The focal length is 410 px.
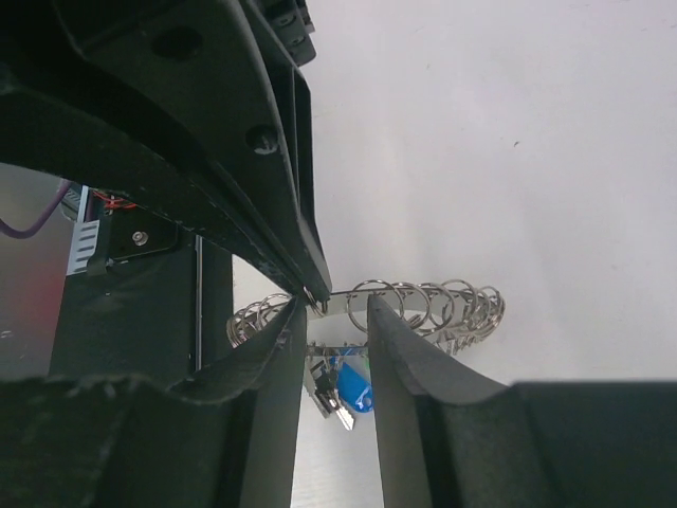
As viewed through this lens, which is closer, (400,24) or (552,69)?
(552,69)

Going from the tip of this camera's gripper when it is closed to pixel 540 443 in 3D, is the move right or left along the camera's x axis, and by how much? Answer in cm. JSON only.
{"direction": "right", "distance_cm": 1.6}

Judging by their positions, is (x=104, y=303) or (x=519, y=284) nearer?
(x=519, y=284)

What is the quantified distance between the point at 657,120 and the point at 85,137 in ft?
1.442

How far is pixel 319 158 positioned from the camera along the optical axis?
1.318 feet

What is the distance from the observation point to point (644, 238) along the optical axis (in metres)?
0.317

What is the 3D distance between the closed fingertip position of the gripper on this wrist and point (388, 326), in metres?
0.039

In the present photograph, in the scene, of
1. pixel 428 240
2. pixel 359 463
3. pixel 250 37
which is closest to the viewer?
pixel 250 37

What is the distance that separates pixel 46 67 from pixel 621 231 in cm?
37.2

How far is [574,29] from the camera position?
41.6cm

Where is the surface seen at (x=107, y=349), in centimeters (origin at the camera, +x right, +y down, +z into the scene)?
(-19.8, 7.7, 34.9)

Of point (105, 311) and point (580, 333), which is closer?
point (580, 333)

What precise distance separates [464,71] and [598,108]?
5.07 inches

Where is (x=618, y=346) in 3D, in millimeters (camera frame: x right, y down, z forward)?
(197, 61, 289)

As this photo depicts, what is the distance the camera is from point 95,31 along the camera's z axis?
0.205 feet

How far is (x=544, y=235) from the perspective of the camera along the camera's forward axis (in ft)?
1.086

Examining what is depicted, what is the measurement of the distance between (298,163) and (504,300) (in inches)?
8.78

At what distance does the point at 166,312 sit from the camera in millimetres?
355

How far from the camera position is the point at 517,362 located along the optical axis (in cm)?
29.5

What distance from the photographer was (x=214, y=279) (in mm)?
368

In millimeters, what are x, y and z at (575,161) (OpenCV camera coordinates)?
(204, -85, 354)

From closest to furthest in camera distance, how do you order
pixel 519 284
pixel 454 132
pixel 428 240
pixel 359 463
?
pixel 359 463 → pixel 519 284 → pixel 428 240 → pixel 454 132

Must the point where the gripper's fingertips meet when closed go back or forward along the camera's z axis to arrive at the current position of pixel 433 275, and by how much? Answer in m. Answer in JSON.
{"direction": "forward", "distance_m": 0.183}

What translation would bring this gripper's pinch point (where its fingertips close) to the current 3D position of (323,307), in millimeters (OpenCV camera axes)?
(-5, 1, 13)

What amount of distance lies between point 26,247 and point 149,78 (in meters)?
0.445

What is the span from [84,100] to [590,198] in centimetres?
36.7

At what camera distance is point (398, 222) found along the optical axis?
14.09 inches
